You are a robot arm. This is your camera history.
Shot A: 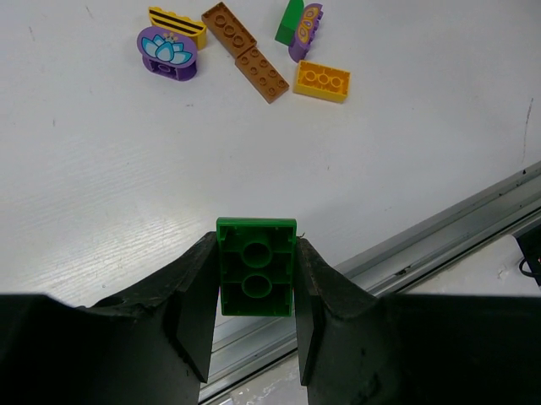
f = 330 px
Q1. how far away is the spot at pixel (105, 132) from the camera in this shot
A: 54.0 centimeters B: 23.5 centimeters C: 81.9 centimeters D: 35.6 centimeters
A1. D

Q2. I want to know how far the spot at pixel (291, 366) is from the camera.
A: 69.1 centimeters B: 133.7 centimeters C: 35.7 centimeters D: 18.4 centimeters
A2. C

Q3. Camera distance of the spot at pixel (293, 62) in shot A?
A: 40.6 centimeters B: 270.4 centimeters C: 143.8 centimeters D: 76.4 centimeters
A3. A

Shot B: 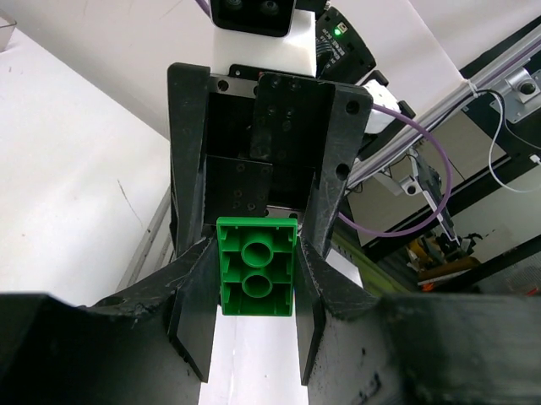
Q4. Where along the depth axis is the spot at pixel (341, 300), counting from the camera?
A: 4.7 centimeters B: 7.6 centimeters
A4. B

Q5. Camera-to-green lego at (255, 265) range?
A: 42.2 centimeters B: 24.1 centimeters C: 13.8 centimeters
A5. C

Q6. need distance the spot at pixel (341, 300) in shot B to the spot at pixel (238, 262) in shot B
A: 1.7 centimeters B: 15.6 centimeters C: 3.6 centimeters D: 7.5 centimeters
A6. D

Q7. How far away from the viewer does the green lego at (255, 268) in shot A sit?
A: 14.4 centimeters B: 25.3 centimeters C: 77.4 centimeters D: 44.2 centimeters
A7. A

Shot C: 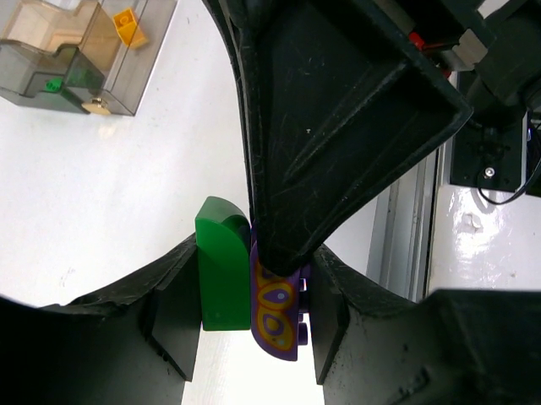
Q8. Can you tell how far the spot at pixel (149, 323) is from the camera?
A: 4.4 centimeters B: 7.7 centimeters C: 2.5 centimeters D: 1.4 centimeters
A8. B

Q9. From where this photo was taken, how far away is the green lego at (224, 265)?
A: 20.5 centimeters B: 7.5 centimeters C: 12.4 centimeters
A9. C

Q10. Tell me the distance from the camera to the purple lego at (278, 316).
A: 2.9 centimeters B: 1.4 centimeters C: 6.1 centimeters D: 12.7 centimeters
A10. D

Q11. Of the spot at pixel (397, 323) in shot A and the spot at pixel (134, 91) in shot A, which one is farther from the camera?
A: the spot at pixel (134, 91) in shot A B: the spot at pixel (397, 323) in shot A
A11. A

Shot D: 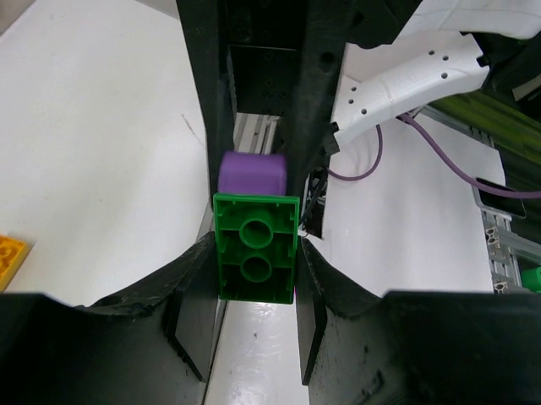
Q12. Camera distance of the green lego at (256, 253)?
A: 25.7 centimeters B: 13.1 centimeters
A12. B

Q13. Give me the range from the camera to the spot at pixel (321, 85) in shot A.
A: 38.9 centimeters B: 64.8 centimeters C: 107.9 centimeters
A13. A

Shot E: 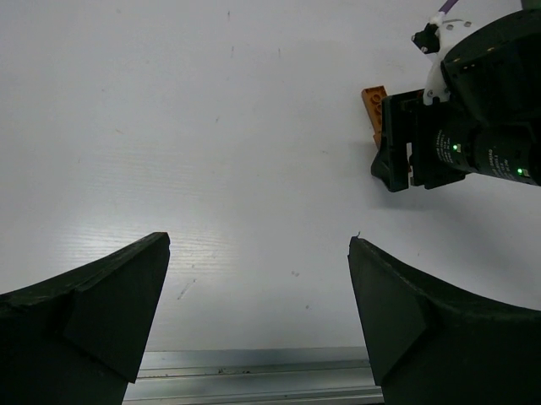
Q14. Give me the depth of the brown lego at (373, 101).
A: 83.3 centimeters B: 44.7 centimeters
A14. B

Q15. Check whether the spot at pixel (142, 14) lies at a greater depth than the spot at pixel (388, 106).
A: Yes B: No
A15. A

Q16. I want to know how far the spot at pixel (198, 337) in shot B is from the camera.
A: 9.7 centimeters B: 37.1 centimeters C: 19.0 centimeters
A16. A

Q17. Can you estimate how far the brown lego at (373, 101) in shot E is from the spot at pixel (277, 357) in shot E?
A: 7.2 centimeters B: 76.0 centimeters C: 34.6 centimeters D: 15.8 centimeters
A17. C

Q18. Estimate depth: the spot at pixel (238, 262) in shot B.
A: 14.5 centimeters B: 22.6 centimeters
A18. A

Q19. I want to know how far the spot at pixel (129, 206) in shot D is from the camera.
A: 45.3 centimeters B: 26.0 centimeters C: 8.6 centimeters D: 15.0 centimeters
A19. A

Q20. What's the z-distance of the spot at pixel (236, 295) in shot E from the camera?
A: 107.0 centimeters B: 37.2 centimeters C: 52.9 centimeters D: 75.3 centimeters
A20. B

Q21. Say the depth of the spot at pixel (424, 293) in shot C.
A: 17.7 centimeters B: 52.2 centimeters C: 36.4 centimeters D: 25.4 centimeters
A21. C

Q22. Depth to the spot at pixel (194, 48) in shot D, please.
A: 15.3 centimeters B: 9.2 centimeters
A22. A

